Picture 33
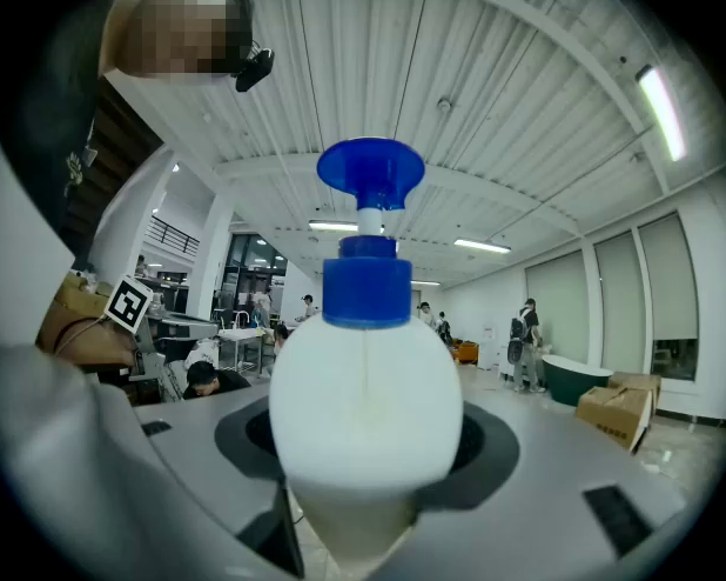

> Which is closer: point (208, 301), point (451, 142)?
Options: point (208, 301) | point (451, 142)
point (451, 142)
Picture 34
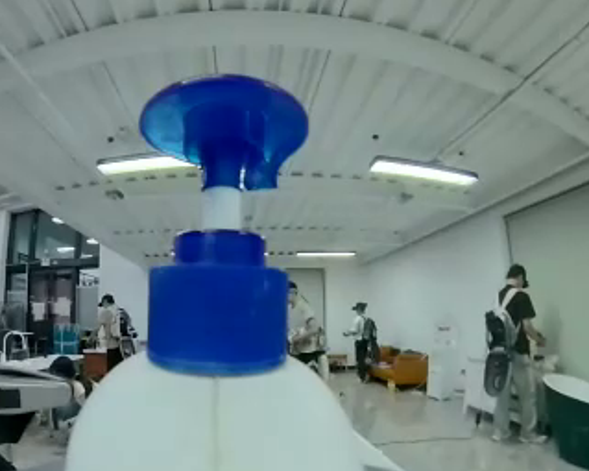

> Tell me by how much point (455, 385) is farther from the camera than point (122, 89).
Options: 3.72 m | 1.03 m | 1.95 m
1.95 m
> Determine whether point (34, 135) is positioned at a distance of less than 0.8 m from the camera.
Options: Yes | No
No
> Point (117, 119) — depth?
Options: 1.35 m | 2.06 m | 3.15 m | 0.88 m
2.06 m
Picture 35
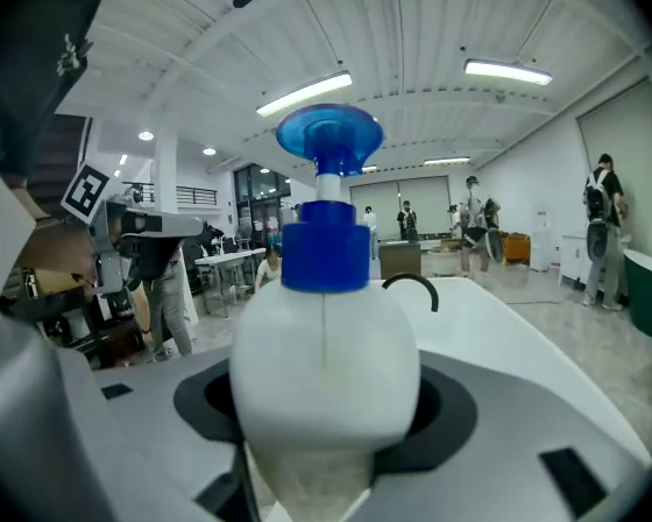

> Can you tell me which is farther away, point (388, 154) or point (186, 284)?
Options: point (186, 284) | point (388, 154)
point (388, 154)
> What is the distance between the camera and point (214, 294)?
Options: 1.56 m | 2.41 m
2.41 m
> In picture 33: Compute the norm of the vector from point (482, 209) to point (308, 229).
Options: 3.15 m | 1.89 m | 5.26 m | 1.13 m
3.15 m
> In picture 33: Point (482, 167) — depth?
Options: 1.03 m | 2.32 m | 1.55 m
1.55 m
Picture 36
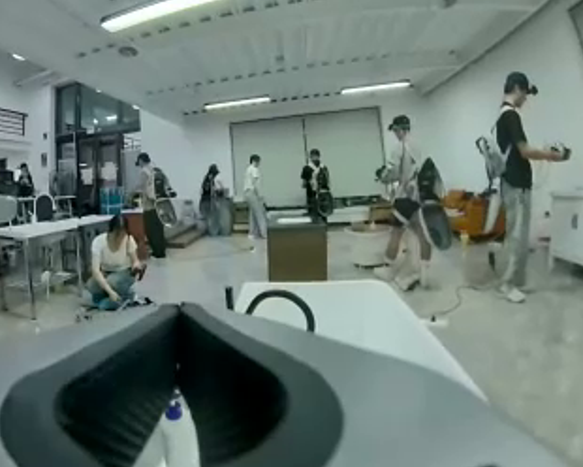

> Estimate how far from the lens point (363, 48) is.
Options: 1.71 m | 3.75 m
3.75 m
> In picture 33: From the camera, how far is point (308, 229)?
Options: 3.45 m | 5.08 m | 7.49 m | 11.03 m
3.45 m
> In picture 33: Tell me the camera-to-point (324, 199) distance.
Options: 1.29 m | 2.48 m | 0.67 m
2.48 m
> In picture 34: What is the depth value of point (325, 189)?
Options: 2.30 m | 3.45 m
3.45 m
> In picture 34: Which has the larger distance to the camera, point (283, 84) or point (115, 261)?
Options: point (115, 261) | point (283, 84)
point (115, 261)
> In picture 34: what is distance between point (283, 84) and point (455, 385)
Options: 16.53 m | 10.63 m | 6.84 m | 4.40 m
4.40 m
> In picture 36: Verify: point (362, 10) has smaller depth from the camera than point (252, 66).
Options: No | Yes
Yes
